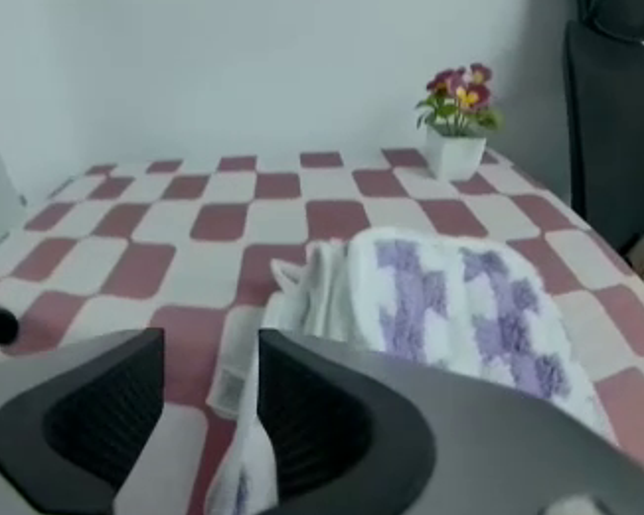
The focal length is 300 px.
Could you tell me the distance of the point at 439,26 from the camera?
447 millimetres

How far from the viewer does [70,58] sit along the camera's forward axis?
0.343 meters

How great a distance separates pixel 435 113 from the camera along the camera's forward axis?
393 millimetres

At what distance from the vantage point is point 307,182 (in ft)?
1.392

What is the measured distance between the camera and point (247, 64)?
1.425 ft

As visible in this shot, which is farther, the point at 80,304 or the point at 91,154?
the point at 91,154

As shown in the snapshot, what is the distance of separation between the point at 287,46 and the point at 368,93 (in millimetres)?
169

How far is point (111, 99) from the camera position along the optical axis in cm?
41.9

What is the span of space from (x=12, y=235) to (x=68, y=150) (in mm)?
297

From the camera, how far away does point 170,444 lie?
0.165 m

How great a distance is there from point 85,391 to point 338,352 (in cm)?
7.5

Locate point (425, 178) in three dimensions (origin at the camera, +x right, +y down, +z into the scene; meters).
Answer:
(0.156, -0.109, 0.447)

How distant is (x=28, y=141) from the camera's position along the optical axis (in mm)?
337

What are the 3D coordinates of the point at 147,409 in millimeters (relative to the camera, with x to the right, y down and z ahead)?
(-59, 60, 96)

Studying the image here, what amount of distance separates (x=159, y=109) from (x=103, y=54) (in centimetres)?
15.8

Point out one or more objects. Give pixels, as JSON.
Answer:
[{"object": "towel", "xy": [463, 300]}]

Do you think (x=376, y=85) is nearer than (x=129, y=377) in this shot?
No

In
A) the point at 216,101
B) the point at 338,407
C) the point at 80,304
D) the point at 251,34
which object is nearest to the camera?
the point at 338,407
